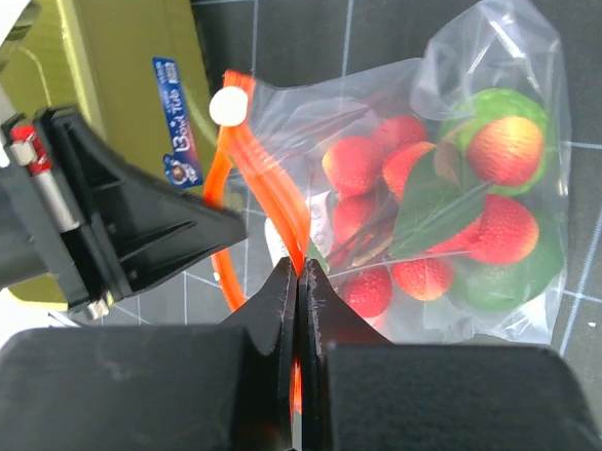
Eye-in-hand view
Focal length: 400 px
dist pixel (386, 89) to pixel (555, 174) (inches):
5.7
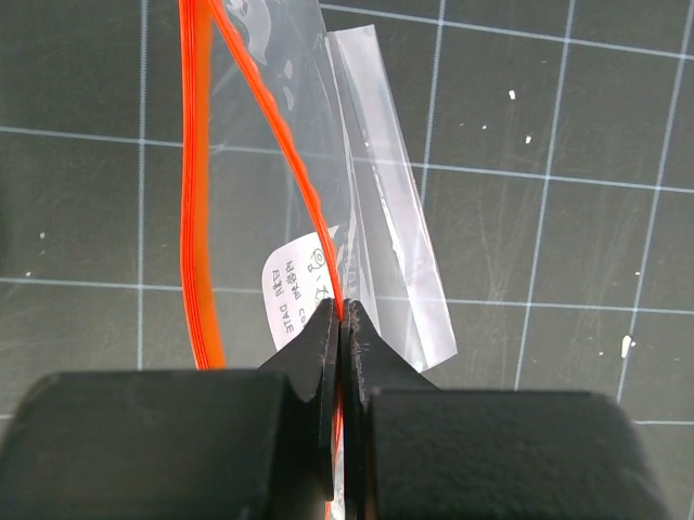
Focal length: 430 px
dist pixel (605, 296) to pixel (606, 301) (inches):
0.2
